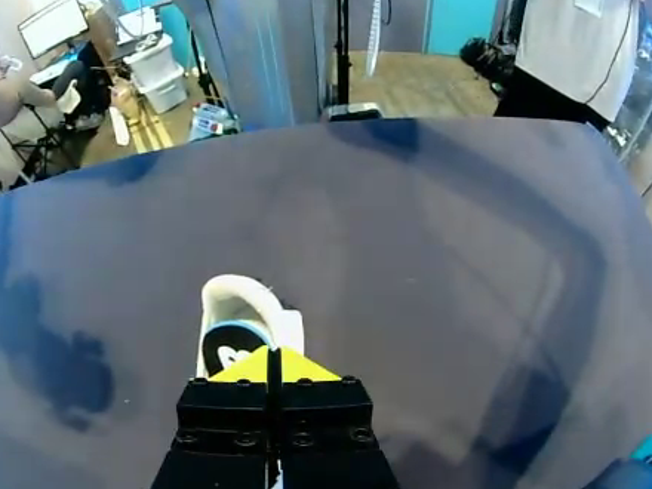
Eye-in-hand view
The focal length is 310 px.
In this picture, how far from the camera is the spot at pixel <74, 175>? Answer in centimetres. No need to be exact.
44 cm

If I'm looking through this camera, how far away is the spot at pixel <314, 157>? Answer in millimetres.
444 mm

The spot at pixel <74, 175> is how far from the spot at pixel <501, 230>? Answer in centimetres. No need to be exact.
72 cm

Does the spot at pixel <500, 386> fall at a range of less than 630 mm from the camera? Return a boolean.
True

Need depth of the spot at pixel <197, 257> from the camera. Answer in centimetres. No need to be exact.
36 cm

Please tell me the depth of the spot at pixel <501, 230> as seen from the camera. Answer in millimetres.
384 mm

